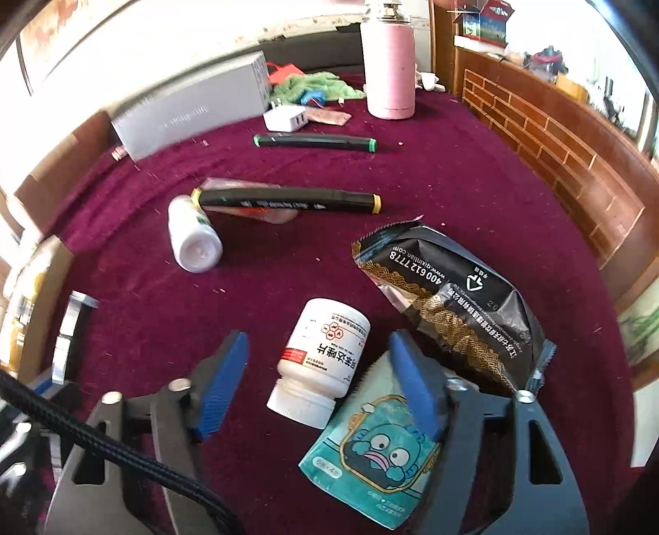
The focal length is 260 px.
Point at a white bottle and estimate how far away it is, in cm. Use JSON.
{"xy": [323, 350], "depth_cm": 10.3}
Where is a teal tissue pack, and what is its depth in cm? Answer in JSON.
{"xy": [371, 459], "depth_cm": 8.3}
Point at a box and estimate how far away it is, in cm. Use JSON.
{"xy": [206, 97], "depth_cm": 30.6}
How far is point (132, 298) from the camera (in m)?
0.177
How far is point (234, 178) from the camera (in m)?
0.249
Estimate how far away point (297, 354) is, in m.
0.104
